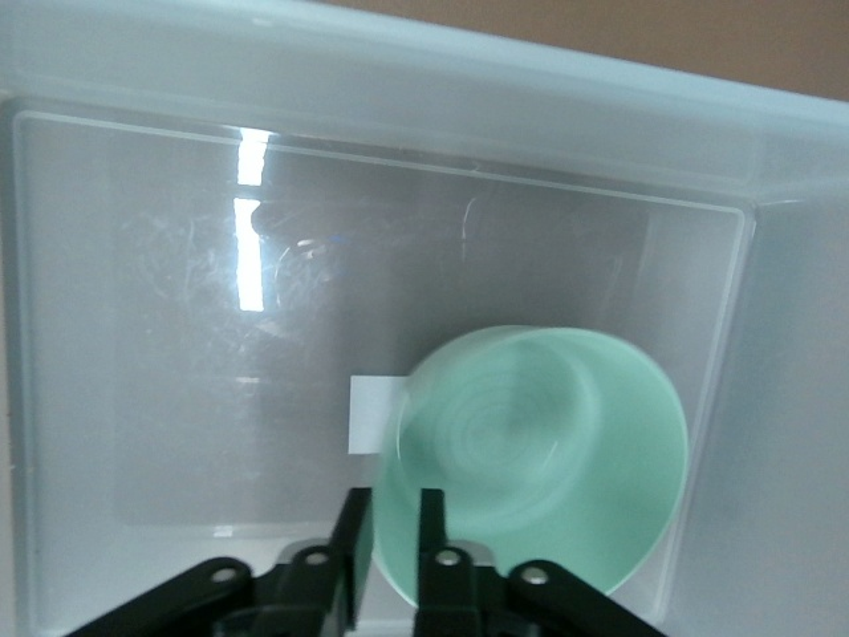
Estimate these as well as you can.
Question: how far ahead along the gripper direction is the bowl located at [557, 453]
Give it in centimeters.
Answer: 6.0 cm

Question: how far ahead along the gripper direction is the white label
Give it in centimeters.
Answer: 4.9 cm

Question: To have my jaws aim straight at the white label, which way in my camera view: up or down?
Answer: Up

